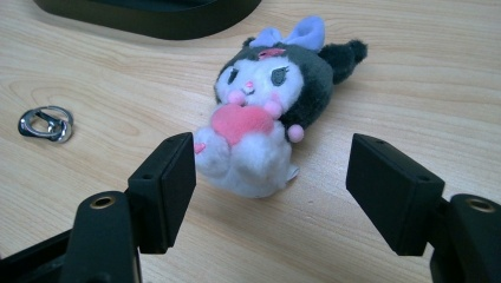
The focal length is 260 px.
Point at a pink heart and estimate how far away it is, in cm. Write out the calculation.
Location: (236, 120)
Edges: (216, 129), (267, 112)
Size in pixels = sqrt((267 - 216)^2 + (129 - 112)^2) = 54 px
Real size ≈ 2.8 cm
Depth = focal length * real size / size in pixels = 260 * 2.8 / 54 = 13.5 cm
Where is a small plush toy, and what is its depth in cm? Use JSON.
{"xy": [277, 79], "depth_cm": 14.1}
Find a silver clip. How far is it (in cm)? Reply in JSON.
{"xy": [58, 133], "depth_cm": 19.6}
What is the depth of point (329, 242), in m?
0.144
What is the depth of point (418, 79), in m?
0.187
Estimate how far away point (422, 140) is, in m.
0.165
